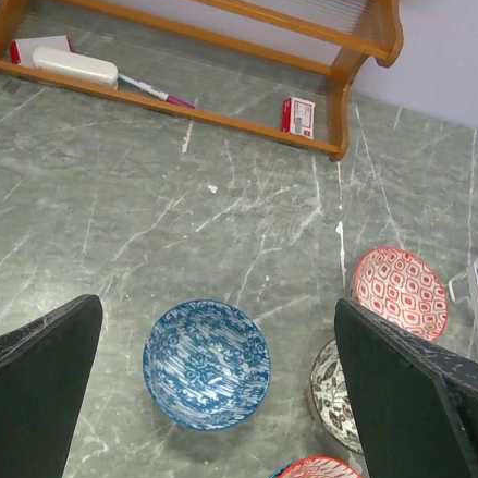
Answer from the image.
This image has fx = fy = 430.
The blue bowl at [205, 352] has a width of 4.6 in.
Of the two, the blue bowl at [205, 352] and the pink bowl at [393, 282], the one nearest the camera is the blue bowl.
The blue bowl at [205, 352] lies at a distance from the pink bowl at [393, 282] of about 9.4 in.
